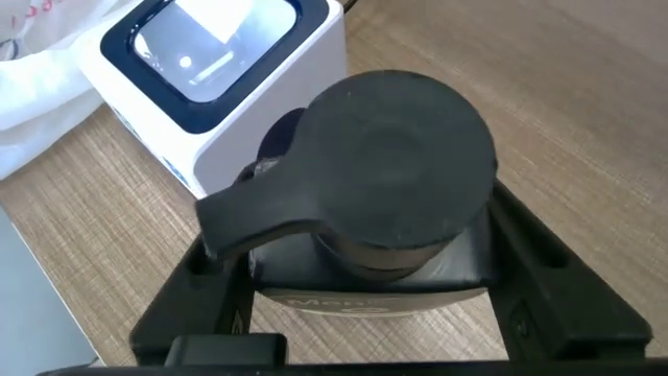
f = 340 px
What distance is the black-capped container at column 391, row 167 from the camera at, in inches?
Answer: 2.2 in
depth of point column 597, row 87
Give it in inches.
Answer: 8.8 in
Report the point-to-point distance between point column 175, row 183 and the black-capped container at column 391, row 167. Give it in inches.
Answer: 6.9 in
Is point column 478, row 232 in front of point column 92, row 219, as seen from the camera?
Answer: yep
